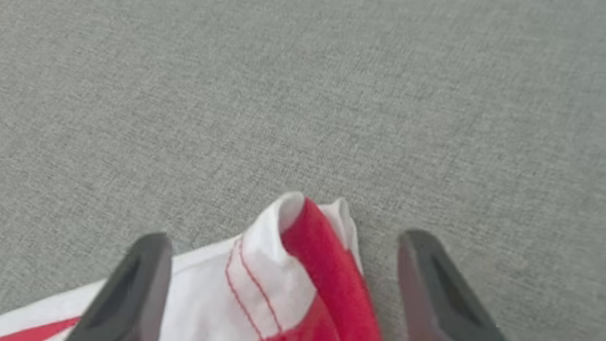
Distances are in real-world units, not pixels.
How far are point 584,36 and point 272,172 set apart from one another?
3.53 inches

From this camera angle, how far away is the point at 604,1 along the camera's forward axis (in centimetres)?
15.4

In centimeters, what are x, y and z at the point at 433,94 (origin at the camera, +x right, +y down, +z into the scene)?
(3.5, -2.1, 15.6)

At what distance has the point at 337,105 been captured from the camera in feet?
0.546

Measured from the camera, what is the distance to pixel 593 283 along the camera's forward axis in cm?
11.8

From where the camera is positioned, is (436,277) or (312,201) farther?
(312,201)

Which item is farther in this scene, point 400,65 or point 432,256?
point 400,65

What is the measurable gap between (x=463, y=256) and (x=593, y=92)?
2.06 inches

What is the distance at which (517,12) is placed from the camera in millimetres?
162

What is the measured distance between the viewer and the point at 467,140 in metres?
0.145

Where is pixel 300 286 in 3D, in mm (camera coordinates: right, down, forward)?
(-1, 26, 125)

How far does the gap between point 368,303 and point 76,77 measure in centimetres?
15.9

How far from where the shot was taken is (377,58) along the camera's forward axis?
17.0cm

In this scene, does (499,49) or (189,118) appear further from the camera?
(189,118)

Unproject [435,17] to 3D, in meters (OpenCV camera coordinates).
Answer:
(0.039, -0.045, 0.172)

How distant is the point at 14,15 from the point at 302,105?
0.183 meters

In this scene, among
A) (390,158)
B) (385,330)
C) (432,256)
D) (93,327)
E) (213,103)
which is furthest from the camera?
(213,103)

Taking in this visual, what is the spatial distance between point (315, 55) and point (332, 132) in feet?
0.104

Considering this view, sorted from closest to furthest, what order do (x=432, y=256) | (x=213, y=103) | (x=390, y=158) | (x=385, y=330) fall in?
(x=432, y=256)
(x=385, y=330)
(x=390, y=158)
(x=213, y=103)

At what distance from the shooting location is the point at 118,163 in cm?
19.0

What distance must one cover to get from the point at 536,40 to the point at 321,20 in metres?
0.067

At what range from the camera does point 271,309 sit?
0.409ft

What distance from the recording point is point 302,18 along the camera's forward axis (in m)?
0.192
